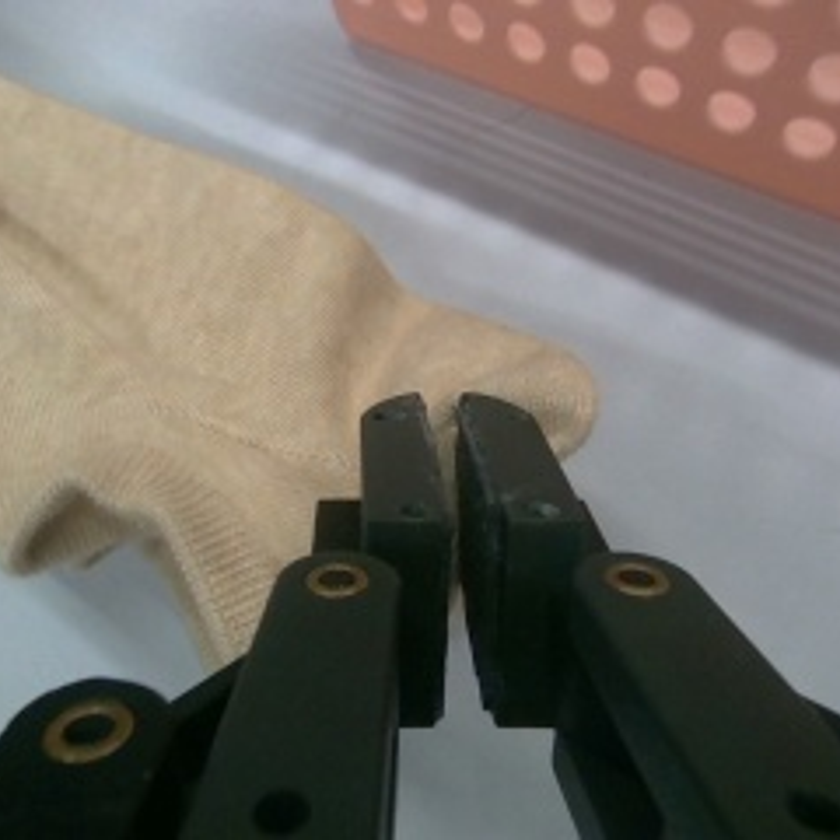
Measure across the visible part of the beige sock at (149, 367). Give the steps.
True size ≈ 6.9 cm
Opposite edges: (65, 557), (236, 174)
Apparent size = √((236 − 65)² + (557 − 174)²) = 419 px
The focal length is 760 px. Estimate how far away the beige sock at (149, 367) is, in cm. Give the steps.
Distance = focal length × true size ÷ apparent size = 760 × 6.9 ÷ 419 = 12.5 cm
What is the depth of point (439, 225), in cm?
17.8
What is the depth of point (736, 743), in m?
0.052
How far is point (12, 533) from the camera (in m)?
0.104
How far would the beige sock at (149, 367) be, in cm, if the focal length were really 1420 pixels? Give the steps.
Distance = focal length × true size ÷ apparent size = 1420 × 6.9 ÷ 419 = 23.4 cm
